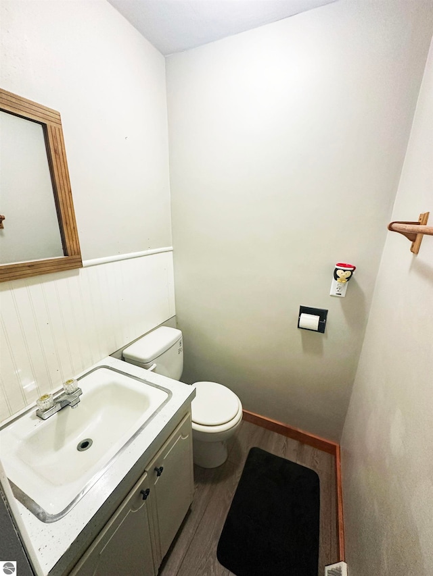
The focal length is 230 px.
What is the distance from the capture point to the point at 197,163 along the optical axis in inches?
57.2

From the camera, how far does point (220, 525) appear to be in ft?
3.93

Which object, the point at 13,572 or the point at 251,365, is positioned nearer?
the point at 13,572

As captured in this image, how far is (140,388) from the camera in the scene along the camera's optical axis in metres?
1.04

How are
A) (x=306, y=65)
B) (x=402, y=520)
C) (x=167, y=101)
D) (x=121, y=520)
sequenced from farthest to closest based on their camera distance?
1. (x=167, y=101)
2. (x=306, y=65)
3. (x=121, y=520)
4. (x=402, y=520)

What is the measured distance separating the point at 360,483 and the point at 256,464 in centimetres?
72

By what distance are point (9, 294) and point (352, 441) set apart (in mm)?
1732

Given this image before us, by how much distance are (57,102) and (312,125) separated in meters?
1.16

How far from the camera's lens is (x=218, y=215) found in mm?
1478

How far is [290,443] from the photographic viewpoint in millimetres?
1656

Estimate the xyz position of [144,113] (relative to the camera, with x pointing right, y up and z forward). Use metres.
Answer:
(-0.41, 1.00, 1.30)

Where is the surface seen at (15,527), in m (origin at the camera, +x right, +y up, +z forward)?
(-0.28, -0.33, 0.31)

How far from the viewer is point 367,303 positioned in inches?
49.1

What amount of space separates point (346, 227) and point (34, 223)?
1460 mm

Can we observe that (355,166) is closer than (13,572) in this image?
No

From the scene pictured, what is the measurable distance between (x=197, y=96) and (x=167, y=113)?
23 cm

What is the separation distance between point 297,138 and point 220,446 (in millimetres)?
1875

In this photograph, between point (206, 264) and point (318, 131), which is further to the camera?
point (206, 264)

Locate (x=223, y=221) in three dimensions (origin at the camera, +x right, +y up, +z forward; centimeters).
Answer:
(5, 44, 147)

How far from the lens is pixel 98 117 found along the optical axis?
3.52 ft

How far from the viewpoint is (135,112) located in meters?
1.24

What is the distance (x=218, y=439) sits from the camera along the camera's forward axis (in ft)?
4.22

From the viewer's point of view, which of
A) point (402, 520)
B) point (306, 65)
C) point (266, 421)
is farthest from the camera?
point (266, 421)
